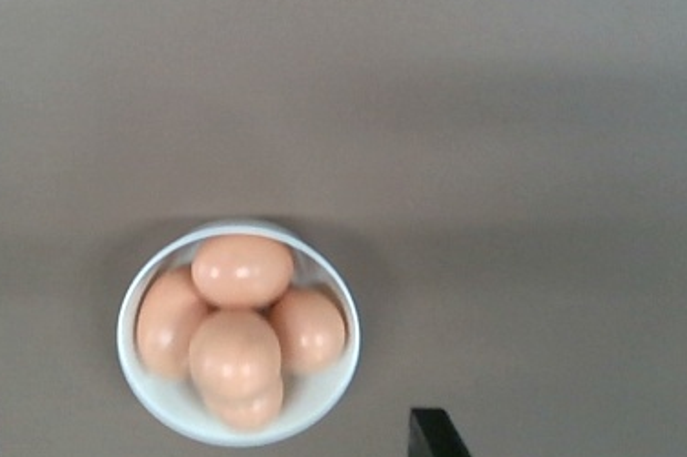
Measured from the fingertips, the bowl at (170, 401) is 21.4 centimetres away.
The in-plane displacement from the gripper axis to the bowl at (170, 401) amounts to 3.1 centimetres left and 8.6 centimetres down.
